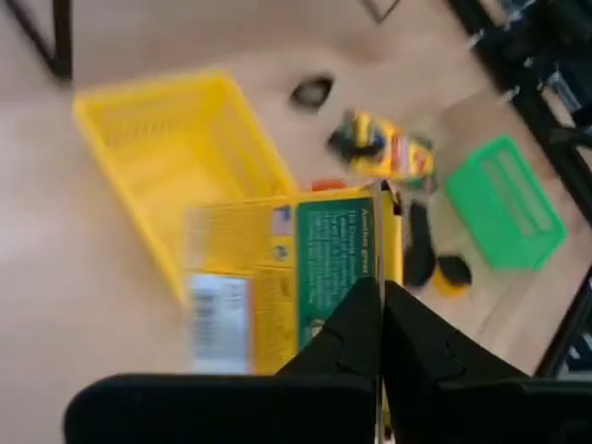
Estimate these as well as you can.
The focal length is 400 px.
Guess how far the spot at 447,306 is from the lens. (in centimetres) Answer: 45.6 centimetres.
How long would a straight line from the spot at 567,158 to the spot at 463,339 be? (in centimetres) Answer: 75.8 centimetres.
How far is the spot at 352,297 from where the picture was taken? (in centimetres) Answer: 9.1 centimetres.
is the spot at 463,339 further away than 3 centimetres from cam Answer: Yes.
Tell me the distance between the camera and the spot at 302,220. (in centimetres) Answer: 12.3 centimetres.
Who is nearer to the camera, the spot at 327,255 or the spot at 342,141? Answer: The spot at 327,255.
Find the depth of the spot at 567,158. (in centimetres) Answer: 66.1 centimetres.
